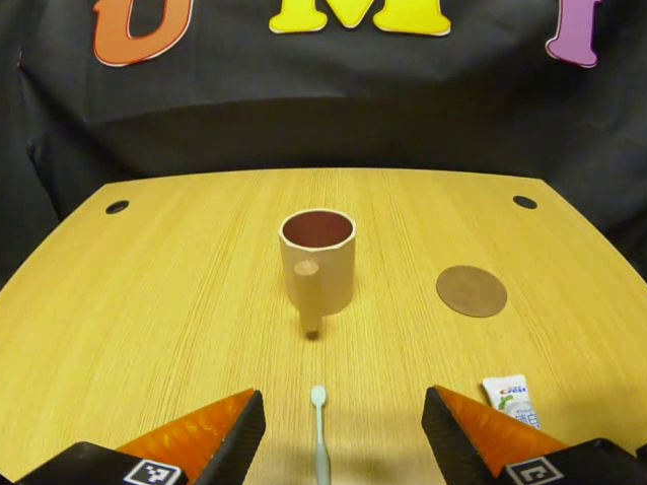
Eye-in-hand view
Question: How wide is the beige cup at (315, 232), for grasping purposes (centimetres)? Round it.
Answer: Looks like 6 cm.

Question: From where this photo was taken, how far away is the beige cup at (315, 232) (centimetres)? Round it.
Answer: 32 cm from the camera.

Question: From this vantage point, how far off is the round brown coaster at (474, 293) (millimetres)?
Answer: Approximately 336 mm.

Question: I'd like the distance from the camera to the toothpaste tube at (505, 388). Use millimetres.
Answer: Somewhere near 228 mm.

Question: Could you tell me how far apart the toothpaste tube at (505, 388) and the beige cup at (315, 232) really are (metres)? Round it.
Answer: Estimated: 0.24 m.

